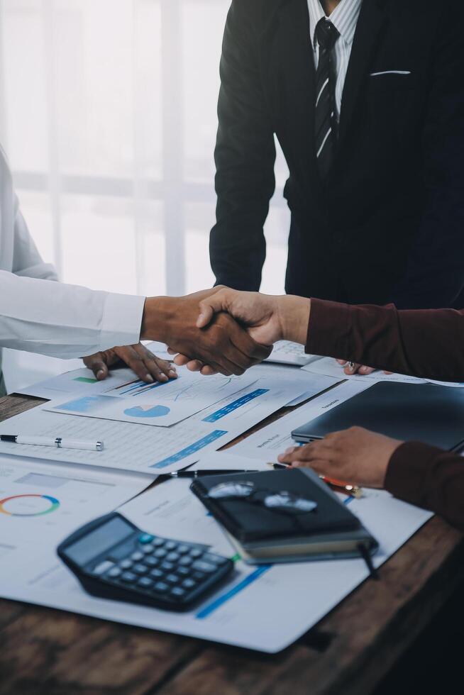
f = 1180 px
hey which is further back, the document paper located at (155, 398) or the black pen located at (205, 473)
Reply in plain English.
The more distant is the document paper.

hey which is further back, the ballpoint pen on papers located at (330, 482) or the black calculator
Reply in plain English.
The more distant is the ballpoint pen on papers.

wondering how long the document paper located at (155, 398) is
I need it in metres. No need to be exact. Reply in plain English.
0.3 meters or so.

